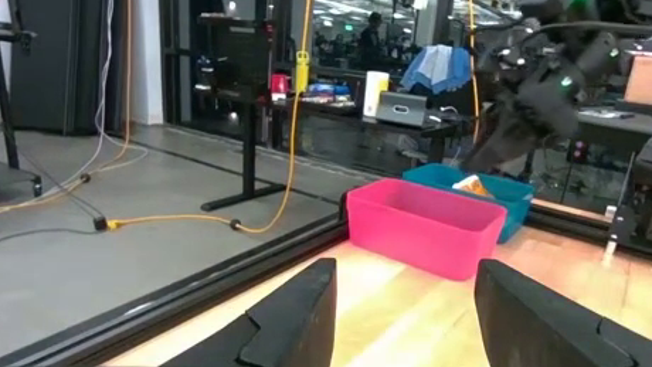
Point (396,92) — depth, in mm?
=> 2213 mm
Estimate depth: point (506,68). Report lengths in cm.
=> 47.2 cm
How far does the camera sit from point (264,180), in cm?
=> 348.5 cm
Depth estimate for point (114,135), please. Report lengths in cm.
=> 404.8 cm
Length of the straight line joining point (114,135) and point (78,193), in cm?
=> 131.5 cm
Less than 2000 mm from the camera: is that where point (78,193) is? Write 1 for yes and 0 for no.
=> 0
